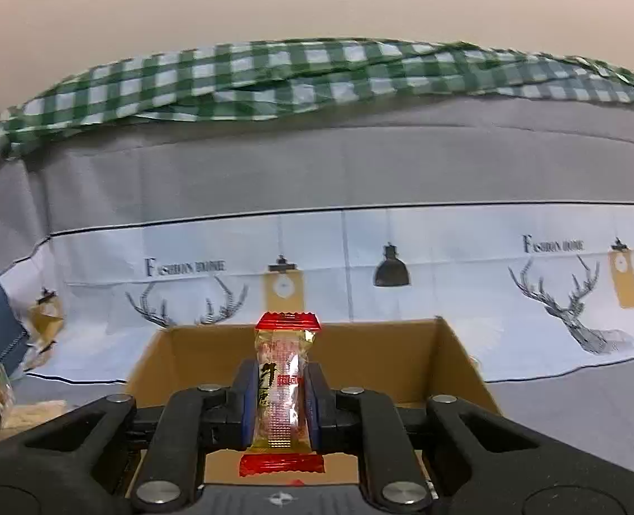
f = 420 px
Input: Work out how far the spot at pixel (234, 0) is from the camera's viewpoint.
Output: 66.7 centimeters
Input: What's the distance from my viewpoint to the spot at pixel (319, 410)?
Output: 9.6 centimeters
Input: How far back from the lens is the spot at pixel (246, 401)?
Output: 10.1 centimeters
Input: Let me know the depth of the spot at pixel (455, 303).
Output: 62.8 centimeters
